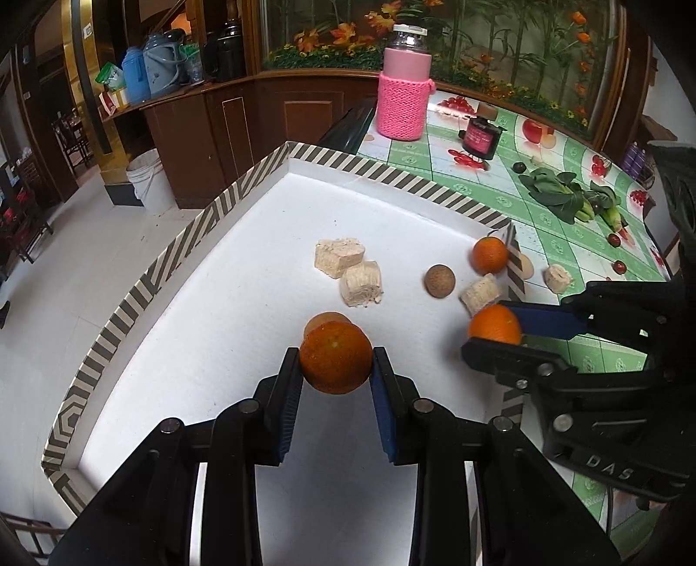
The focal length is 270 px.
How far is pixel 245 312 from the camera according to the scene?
162 mm

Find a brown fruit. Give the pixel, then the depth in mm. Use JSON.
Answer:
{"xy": [440, 280], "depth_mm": 172}

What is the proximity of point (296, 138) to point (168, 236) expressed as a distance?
876mm

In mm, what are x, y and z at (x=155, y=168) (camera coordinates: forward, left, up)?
(1209, 1065, 691)

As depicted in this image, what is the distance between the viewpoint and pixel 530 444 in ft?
0.168

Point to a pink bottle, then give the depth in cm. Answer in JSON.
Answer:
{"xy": [401, 97], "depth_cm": 29.7}

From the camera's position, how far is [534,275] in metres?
0.207

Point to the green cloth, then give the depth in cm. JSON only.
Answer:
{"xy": [479, 191], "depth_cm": 28.2}

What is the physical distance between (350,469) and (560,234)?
34.7 cm

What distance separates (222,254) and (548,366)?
0.677 ft

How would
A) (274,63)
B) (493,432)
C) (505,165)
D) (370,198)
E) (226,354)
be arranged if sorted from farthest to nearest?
(274,63), (505,165), (370,198), (226,354), (493,432)

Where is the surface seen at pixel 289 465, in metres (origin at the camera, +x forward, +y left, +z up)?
(0.115, 0.024, -0.093)

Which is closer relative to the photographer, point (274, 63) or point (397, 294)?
point (397, 294)

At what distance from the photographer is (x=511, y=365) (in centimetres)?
9.5

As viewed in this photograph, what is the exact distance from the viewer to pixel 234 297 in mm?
167

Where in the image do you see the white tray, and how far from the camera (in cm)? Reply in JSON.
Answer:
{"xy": [182, 278], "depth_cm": 16.2}

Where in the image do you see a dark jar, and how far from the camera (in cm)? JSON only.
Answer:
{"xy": [481, 136], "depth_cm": 31.9}

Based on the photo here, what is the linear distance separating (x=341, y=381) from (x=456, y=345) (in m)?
0.096

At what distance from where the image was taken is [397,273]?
0.191 meters

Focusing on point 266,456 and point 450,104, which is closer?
point 266,456

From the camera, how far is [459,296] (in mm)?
183

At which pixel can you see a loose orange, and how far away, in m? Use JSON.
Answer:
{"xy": [490, 255], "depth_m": 0.183}

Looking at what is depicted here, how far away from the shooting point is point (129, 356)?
12.8cm
